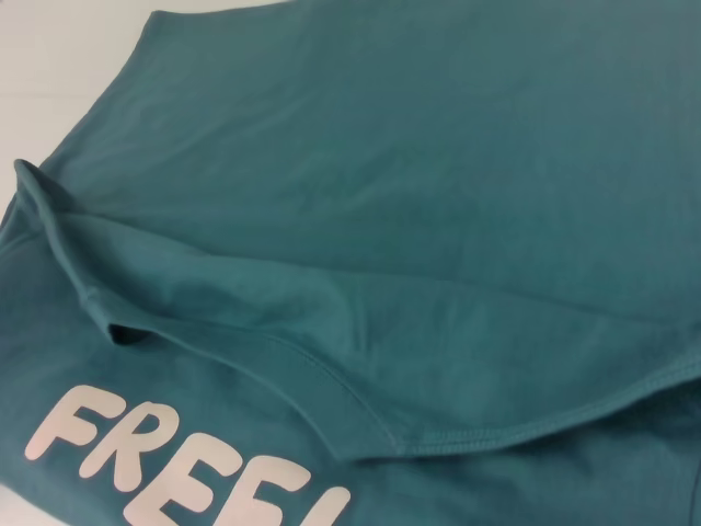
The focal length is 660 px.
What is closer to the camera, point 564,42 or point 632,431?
point 632,431

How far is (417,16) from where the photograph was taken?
498mm

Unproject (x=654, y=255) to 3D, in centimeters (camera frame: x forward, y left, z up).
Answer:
(31.9, -14.2, 0.4)

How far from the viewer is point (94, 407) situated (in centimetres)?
37.1

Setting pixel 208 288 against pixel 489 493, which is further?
pixel 208 288

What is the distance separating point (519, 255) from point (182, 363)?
19.4 cm

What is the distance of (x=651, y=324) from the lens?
30.0 cm

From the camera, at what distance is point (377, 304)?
354 millimetres

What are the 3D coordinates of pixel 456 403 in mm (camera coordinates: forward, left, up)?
(305, -45, -64)

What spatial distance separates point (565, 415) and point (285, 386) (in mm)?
137

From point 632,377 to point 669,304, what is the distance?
41 millimetres

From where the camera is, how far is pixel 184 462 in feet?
1.090

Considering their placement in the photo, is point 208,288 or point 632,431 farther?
point 208,288

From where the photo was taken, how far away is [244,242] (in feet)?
1.366

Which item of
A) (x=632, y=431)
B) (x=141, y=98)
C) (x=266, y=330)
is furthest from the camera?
(x=141, y=98)

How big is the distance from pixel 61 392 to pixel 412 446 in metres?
0.212

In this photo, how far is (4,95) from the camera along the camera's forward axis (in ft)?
2.125

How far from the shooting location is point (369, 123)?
44.7 cm

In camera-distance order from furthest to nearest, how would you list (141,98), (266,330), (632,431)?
(141,98), (266,330), (632,431)

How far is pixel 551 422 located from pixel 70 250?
13.22 inches

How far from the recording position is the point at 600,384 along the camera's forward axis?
291 millimetres

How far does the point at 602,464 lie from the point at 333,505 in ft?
0.378

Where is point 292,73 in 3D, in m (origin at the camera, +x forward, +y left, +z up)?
(0.509, 0.049, 0.146)
